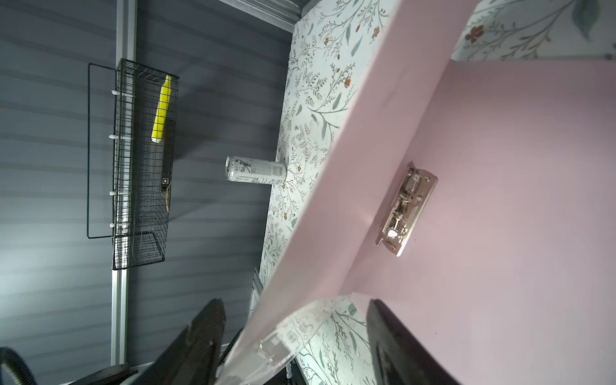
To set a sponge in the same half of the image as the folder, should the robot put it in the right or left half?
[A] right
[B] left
A
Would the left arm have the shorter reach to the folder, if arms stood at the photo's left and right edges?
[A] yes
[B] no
B
